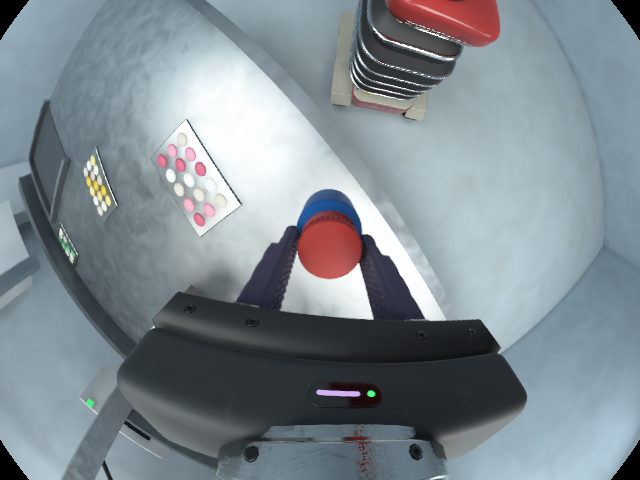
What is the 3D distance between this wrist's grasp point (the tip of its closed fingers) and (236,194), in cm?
32.3

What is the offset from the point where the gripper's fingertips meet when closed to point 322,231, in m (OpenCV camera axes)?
(-0.006, -0.008, -0.051)

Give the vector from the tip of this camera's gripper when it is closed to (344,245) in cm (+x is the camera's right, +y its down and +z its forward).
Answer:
(0.9, 0.2, -4.8)

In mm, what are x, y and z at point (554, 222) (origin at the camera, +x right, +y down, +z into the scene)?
(2115, -158, 1261)

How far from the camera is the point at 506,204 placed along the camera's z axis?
124.9 centimetres

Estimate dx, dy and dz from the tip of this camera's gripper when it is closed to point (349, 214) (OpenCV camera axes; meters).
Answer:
(0.017, -0.023, -0.020)

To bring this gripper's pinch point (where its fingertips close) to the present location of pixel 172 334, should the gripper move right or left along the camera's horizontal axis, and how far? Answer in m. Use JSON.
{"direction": "left", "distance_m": 0.054}

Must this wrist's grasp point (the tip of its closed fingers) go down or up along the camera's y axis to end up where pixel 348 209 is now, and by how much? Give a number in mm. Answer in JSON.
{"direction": "up", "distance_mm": 27}

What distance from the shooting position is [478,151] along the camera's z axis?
1.14 m

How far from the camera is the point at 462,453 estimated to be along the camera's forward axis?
0.05 metres

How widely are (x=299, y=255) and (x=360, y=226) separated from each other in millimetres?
64

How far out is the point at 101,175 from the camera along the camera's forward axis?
0.42 m

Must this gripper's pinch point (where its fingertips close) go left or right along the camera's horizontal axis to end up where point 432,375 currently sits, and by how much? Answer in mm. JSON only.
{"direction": "right", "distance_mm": 25}

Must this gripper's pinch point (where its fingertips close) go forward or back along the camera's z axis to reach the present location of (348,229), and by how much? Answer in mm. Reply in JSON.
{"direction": "back", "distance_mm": 53}

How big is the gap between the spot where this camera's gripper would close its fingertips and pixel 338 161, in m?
0.27

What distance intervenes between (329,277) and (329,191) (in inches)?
3.93

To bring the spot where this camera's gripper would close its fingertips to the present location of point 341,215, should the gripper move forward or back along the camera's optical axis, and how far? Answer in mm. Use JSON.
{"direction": "back", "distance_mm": 29}

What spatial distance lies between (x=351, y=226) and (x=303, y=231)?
3.5cm

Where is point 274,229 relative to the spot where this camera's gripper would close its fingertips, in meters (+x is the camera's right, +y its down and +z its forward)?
(-0.105, -0.024, 0.271)

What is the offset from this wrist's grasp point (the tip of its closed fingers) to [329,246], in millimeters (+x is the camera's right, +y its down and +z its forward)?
(-1, 3, -48)
